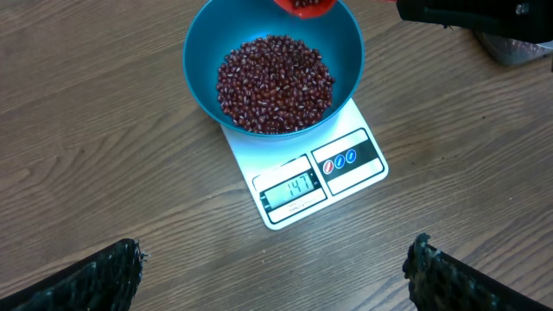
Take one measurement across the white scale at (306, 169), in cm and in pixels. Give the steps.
True size ≈ 15.3 cm
Edges: (245, 180), (366, 123)
Size in pixels = sqrt((366 - 245)^2 + (180 - 123)^2) = 134 px
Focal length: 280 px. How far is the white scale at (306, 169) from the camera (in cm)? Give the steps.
Distance from the camera = focal length * true size / size in pixels = 280 * 15.3 / 134 = 32.0 cm
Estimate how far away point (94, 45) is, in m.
0.39
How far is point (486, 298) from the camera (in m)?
0.06
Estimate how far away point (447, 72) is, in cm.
35.8
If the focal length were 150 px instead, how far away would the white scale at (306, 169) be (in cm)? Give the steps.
Distance from the camera = focal length * true size / size in pixels = 150 * 15.3 / 134 = 17.1 cm
